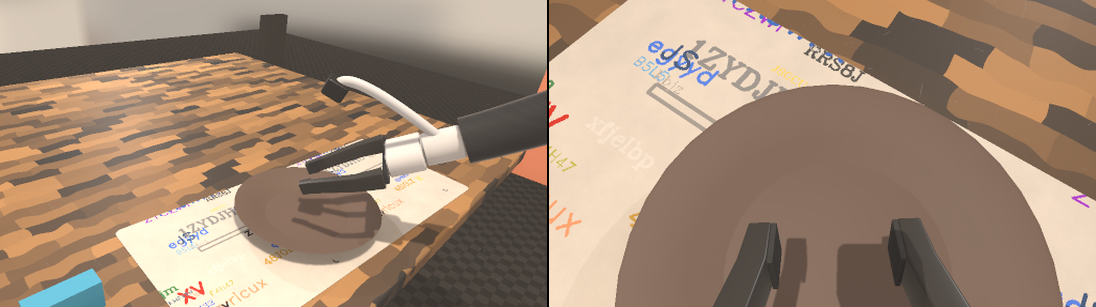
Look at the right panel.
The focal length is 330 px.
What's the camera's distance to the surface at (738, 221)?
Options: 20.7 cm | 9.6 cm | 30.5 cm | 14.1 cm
20.7 cm
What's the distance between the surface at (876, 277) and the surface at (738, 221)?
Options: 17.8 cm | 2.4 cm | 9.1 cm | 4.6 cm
9.1 cm
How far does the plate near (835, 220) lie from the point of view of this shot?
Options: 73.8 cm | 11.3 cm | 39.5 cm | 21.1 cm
21.1 cm
